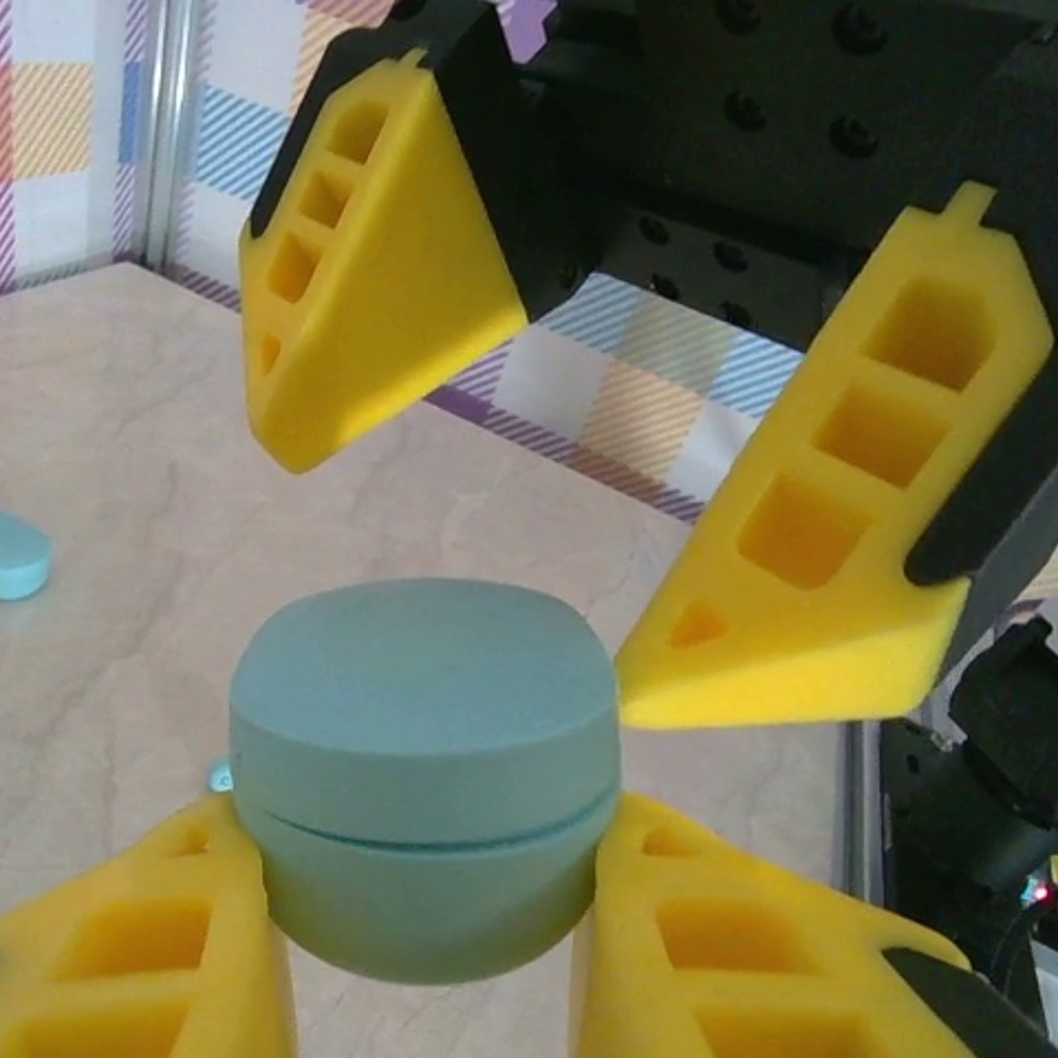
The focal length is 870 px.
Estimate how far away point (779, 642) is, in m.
0.088
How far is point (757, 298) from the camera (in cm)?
15.2
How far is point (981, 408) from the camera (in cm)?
8.1
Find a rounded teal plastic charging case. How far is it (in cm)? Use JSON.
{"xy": [426, 732], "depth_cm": 7.1}
